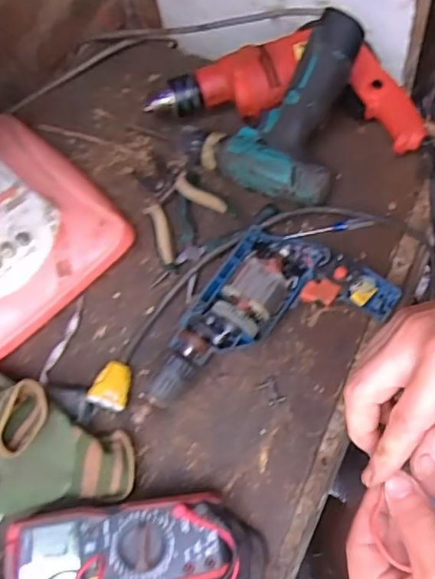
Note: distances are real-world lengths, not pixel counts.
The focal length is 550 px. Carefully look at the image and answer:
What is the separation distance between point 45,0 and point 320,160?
462 mm

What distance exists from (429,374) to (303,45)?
19.36 inches

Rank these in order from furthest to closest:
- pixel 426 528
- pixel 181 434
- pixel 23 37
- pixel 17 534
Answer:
pixel 23 37
pixel 181 434
pixel 17 534
pixel 426 528

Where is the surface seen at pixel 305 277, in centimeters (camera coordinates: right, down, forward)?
(9.5, -1.0, 57.9)

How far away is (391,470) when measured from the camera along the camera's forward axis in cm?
28.1

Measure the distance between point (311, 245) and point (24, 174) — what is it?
31.8 cm

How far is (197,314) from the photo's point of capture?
1.877 ft

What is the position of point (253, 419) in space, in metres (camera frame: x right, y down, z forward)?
(0.039, 0.134, 0.550)

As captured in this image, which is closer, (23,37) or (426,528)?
(426,528)

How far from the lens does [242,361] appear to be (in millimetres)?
582

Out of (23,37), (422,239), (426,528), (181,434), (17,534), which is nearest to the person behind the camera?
(426,528)

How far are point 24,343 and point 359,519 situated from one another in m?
0.438

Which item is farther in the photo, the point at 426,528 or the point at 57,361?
the point at 57,361

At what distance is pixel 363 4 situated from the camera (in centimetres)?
65.8

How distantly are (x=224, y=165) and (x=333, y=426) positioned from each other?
0.309 meters

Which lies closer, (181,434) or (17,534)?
(17,534)

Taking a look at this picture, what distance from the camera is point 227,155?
0.635 meters

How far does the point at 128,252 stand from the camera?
0.646 metres

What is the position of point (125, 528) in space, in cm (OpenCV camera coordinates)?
(-7.9, 21.4, 48.6)

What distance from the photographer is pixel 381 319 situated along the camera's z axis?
1.855 ft

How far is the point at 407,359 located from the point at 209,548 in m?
0.289

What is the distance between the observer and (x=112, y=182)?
705 mm

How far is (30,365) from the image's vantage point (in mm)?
629
